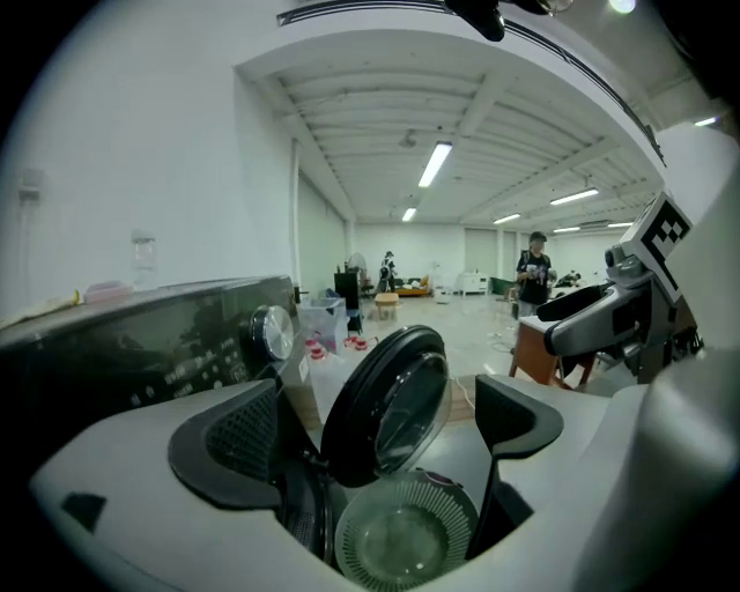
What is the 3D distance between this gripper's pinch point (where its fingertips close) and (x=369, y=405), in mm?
222

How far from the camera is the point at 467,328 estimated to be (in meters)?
2.93

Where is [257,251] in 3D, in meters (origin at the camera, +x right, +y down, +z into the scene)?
(-0.917, -0.345, 1.203)

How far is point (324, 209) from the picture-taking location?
3.37 m

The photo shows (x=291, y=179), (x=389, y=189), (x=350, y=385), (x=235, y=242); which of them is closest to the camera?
(x=350, y=385)

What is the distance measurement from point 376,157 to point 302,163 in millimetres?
1176

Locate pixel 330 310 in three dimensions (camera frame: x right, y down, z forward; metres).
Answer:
(-0.383, 0.132, 1.489)

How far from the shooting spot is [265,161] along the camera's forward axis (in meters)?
1.16

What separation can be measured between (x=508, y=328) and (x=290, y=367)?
3.59 meters

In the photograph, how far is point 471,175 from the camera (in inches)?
107.18

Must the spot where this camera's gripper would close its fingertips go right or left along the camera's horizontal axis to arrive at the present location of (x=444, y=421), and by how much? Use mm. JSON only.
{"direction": "right", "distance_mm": 220}

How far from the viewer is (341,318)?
1746 mm

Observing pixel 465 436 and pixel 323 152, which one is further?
pixel 323 152

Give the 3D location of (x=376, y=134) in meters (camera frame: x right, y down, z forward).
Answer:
(0.028, -2.146, 1.845)

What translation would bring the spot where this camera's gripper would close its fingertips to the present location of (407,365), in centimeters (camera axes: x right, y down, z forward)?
(6.2, 9.4, 23.7)

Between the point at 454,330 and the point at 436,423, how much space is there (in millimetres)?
2802

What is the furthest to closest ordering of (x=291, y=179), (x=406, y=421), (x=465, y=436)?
(x=291, y=179) > (x=465, y=436) > (x=406, y=421)

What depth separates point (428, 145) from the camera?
6.629 ft

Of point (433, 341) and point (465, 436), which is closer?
point (433, 341)

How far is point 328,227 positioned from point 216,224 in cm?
307.4

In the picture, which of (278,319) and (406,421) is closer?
(278,319)

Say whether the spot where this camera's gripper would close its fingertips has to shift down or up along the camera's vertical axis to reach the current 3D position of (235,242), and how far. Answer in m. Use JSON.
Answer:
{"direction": "up", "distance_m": 0.408}

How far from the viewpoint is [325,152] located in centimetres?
217.7

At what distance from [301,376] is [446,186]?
4345mm

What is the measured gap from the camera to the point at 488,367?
1.72m

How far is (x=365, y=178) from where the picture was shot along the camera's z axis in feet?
10.28

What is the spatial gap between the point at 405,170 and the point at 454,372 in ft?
11.01
